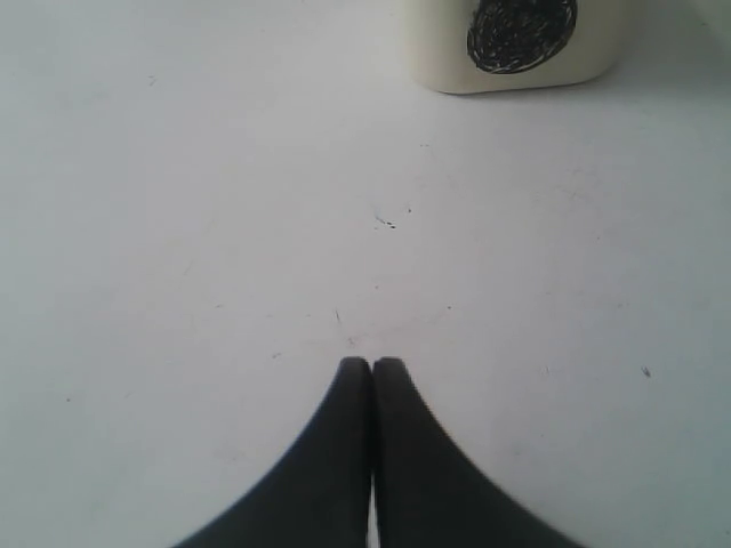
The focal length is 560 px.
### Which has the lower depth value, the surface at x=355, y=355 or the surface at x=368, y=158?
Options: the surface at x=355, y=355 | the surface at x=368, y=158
the surface at x=355, y=355

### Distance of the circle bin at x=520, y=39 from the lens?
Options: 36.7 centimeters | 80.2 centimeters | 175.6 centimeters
36.7 centimeters

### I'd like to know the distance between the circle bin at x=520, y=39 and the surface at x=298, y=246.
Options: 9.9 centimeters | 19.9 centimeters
19.9 centimeters

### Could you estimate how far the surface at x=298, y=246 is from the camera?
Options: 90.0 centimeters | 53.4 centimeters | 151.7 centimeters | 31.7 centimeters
31.7 centimeters

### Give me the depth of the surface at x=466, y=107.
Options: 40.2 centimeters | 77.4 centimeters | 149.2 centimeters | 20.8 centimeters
40.2 centimeters

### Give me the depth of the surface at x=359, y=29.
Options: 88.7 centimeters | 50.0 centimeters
50.0 centimeters

